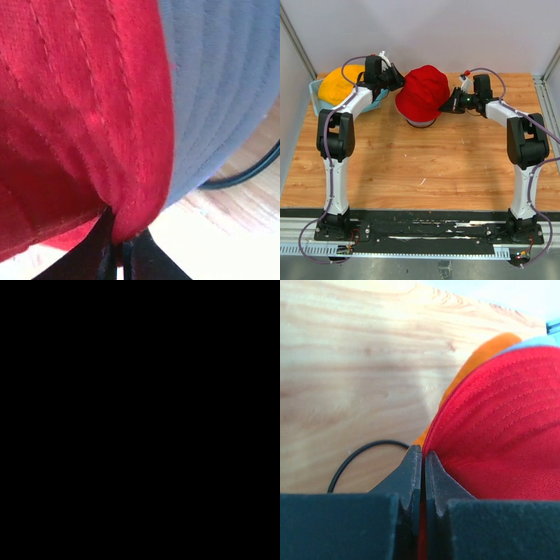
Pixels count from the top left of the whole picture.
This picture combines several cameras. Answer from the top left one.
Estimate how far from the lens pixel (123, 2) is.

7.9 cm

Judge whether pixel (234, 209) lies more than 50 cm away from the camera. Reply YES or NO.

NO

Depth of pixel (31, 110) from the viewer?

9.2 cm

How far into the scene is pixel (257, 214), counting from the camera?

21.4 cm

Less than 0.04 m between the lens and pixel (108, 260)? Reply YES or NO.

NO

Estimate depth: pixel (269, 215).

20.9 cm

